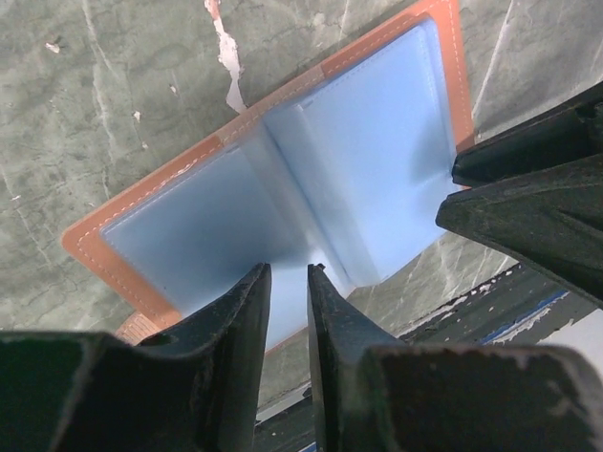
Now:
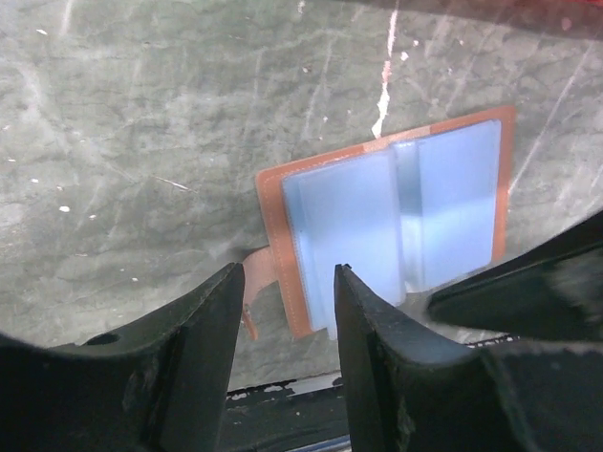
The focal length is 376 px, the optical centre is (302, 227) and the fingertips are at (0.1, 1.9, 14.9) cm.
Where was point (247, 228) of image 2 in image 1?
[98, 299]
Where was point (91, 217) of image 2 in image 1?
out of view
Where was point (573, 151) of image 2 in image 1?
[562, 19]
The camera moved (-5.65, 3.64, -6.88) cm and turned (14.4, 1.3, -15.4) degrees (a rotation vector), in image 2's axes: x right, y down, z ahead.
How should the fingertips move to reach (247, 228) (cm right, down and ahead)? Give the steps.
Match in image 1: (98, 299)
Lens distortion: small
Without the rotation = (98, 299) rotated by (-14.4, -1.3, 15.4) degrees = (47, 339)
Parallax in x = 47 - 247 = -200 px
Pixels from centre = 47 - 302 = -255 px
Depth = (focal length * move right - pixels from centre * move ahead) / parallax = (376 * (-5.65) - (-255) * (-6.88)) / (-200) = (-2124.4 - 1754.4) / (-200) = -3878.8 / (-200) = 19.4 cm
Right of the camera = (x - centre x) * depth / focal length = (247 - 302) * 19.4 / 376 = -2.8 cm
Down from the camera = (y - centre y) * depth / focal length = (228 - 227) * 19.4 / 376 = 0.1 cm
Offset = (right, down, depth) - fingertips = (-2.8, 0.1, 19.4) - (0.1, 1.9, 14.9) = (-2.9, -1.8, 4.5) cm
Is that point where the fingertips would close? no
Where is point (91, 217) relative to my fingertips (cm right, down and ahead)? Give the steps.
Match in image 1: out of view, so can't triangulate
Depth by eye: about 16.4 cm
Right of the camera = (x - centre x) * depth / focal length = (91 - 302) * 16.4 / 376 = -9.2 cm
Down from the camera = (y - centre y) * depth / focal length = (217 - 227) * 16.4 / 376 = -0.4 cm
Offset = (right, down, depth) - fingertips = (-9.2, -0.4, 16.4) - (0.1, 1.9, 14.9) = (-9.3, -2.3, 1.5) cm
Is that point where the fingertips would close? no
